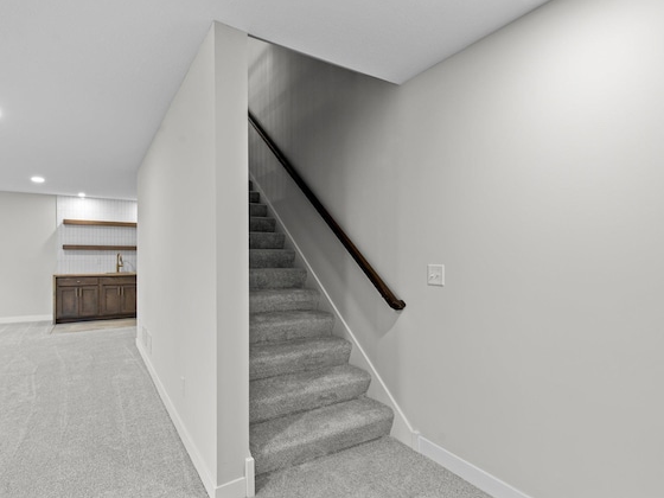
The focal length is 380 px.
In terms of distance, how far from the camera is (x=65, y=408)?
9.24 ft

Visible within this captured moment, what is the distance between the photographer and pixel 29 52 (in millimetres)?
2029

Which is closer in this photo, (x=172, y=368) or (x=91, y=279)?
(x=172, y=368)

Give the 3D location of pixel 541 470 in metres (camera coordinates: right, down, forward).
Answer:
(0.89, 0.94, 1.63)

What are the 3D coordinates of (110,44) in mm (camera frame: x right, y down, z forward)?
(-1127, -1042, 1960)

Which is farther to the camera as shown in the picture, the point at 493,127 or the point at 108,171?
the point at 108,171

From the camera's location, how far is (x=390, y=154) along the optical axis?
7.95ft

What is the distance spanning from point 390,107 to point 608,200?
140 centimetres

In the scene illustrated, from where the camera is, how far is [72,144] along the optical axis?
364cm

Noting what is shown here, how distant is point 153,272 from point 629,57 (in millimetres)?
3362

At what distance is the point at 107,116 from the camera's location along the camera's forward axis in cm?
296

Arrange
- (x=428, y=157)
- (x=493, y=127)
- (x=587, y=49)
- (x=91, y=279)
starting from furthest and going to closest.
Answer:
(x=91, y=279) → (x=428, y=157) → (x=493, y=127) → (x=587, y=49)

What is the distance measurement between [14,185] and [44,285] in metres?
1.90

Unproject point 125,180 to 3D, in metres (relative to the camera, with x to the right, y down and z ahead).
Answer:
(-2.87, -0.95, 5.33)

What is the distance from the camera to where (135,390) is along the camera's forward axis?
125 inches

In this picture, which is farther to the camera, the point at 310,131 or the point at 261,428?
the point at 310,131

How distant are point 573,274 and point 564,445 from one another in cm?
69

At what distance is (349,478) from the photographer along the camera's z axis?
193 cm

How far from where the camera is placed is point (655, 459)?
1.30m

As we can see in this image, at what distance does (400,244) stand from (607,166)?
3.76 feet

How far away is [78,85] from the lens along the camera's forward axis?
7.98ft

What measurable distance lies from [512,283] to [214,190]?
143cm

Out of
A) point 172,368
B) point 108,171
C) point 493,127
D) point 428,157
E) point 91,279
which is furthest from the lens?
point 91,279
